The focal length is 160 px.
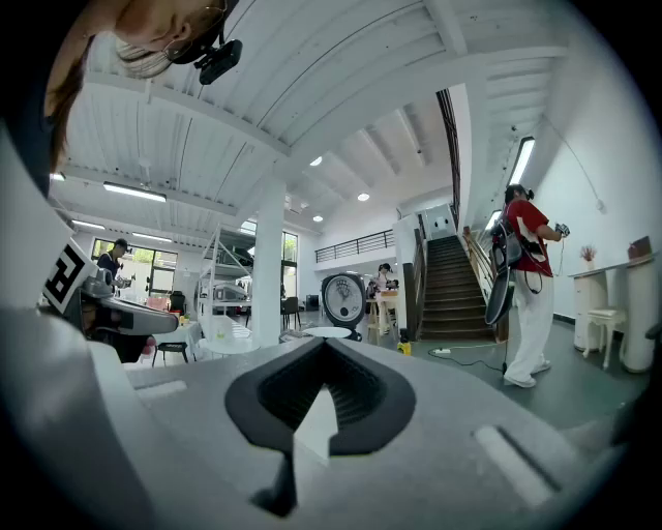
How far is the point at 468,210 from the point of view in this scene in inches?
100.86

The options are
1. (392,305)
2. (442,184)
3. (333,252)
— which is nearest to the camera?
(392,305)

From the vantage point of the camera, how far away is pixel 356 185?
20.169ft

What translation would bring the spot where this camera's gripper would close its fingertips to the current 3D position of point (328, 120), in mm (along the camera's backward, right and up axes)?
(-1163, 18, 1477)

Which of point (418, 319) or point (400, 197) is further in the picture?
point (400, 197)

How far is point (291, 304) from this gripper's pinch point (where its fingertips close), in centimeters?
377.3

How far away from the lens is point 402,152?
4.568 m

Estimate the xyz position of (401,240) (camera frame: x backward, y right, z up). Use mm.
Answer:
(-2666, 1354, 367)

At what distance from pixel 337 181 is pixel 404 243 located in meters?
4.327

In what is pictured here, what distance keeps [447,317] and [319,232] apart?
692.7 centimetres

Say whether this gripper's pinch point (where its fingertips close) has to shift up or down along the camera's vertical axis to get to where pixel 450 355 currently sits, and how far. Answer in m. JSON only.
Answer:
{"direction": "down", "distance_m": 1.069}

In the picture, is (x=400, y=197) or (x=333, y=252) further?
(x=333, y=252)

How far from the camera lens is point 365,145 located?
425.8 cm

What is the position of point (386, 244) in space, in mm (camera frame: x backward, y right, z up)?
(-6164, 2423, 659)

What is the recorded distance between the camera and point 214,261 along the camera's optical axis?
1.445 m

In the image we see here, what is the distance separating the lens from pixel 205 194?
7.646ft

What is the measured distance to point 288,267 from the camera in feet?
24.081

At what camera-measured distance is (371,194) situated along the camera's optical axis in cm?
664.1

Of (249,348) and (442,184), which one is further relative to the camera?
(442,184)

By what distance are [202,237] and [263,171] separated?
3.259 metres

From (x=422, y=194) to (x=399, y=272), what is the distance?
464.7 cm

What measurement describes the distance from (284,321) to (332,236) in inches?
204.77

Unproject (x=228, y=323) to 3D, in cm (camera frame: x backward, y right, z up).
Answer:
(-213.7, -157.3, -99.5)

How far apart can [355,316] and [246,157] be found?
231.0 centimetres

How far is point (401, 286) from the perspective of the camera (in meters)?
2.445

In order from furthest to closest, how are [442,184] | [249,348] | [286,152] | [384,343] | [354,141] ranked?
1. [442,184]
2. [354,141]
3. [384,343]
4. [286,152]
5. [249,348]

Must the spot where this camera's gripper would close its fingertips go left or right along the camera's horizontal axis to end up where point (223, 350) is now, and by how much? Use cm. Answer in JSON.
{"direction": "left", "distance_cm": 82.6}
